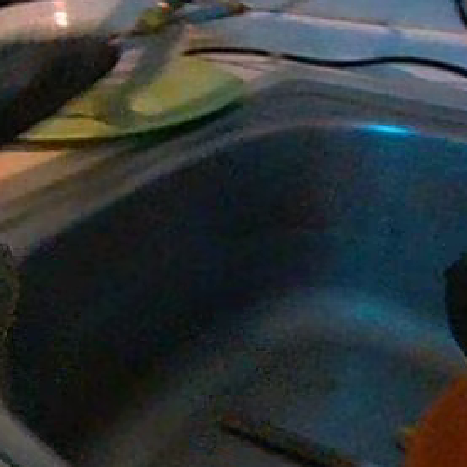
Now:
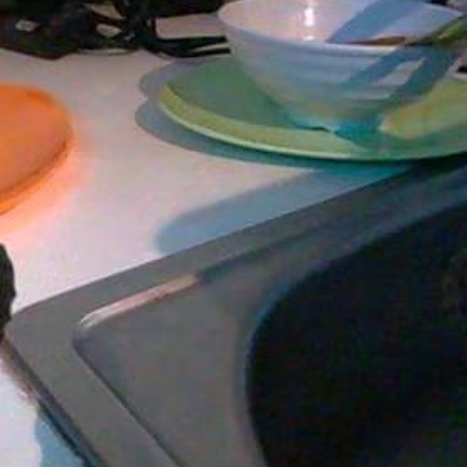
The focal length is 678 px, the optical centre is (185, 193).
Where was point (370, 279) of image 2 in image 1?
[113, 231]
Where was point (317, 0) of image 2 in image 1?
[68, 4]
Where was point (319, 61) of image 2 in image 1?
hidden
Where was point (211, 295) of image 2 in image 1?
out of view
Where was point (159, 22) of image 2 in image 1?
out of view
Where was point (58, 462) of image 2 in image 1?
out of view
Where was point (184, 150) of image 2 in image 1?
out of view
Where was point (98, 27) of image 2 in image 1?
out of view
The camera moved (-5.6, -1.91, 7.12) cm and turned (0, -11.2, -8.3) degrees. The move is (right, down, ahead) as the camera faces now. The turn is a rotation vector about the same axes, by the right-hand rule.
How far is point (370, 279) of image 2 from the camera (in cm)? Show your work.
Same point in image 1: (113, 231)
Lens distortion: small
Corrected for the turn = (113, 231) rotated by (0, 11.2, 8.3) degrees = (241, 230)
Disparity in x = 241 - 370 = -129 px
Pixels from centre = 241 - 185 = 56 px
Depth = (focal length * move right - pixels from centre * move ahead) / disparity = (678 * (-5.6) - 56 * 7.12) / (-129) = (-3796.8 - 398.72) / (-129) = -4195.52 / (-129) = 32.5 cm
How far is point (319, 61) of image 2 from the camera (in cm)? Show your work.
Same point in image 1: hidden, so can't triangulate
Estimated depth ≈ 37.7 cm
